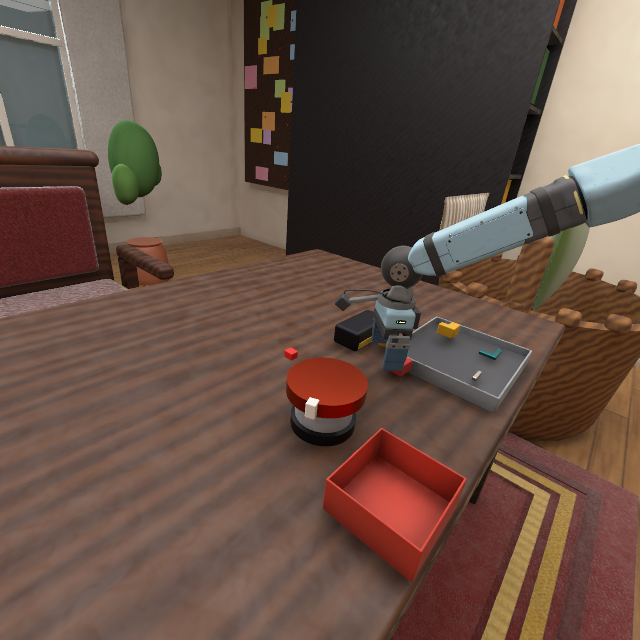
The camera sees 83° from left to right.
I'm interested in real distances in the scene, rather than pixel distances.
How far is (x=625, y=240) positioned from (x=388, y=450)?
276.3 cm

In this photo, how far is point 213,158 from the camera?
4.434 meters

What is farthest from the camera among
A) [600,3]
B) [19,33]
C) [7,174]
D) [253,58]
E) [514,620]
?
[253,58]

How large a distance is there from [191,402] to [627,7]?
124.55 inches

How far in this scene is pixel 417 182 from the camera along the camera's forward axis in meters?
2.700

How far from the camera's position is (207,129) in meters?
4.253

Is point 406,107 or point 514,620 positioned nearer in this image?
point 514,620

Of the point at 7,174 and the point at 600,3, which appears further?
the point at 600,3

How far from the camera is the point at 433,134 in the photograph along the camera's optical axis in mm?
2531

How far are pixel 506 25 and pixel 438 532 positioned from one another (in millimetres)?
2747

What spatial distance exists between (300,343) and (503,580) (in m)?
1.015

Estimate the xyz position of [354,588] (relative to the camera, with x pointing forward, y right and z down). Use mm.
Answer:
(388, 37, 288)

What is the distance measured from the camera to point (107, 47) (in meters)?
3.215

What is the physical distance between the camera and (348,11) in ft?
8.778

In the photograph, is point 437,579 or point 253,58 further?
point 253,58

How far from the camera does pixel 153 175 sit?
9.228 ft

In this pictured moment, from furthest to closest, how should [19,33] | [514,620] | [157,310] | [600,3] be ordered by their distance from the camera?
[19,33]
[600,3]
[514,620]
[157,310]

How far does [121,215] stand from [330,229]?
2229 millimetres

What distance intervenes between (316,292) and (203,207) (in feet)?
12.904

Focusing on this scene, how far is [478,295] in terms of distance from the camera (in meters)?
1.601

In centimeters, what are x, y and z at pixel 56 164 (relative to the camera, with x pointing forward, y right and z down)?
(146.4, -106.7, -63.0)

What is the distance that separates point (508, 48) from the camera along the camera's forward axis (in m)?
2.125

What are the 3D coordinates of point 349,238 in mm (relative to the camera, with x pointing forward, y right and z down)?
(3244, 265, -732)
